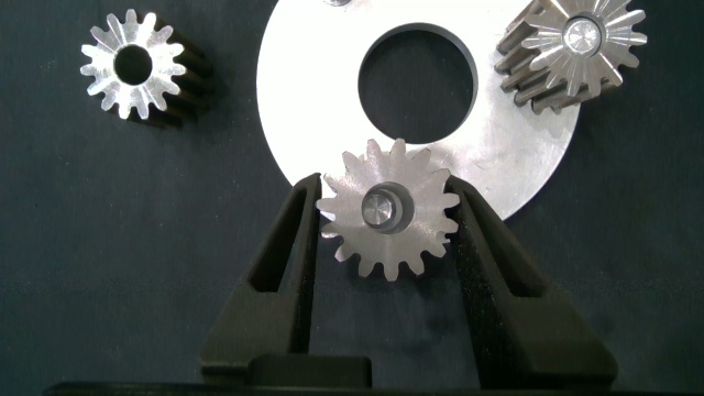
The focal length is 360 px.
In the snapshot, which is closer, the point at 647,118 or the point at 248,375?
the point at 248,375

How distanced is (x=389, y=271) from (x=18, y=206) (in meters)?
0.179

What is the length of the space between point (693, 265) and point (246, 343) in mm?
200

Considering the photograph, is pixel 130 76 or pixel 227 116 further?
pixel 227 116

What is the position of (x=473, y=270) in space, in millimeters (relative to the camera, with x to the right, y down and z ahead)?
(31, 19, 92)

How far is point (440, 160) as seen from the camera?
0.500 ft

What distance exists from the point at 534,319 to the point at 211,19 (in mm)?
167

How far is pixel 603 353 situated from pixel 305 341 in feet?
0.197

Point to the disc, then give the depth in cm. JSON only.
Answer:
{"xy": [517, 149], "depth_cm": 15.3}

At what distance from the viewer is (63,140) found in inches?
6.41

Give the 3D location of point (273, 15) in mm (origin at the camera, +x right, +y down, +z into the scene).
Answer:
(-33, -77, 149)

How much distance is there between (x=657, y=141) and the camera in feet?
0.520

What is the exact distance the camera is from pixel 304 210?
0.101m

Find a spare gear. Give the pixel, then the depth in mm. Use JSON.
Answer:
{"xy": [133, 69], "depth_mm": 140}

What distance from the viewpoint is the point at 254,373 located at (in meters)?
0.061

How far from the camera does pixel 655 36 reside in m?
0.156

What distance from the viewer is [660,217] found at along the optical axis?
16.1cm

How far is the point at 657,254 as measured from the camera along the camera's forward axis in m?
0.162
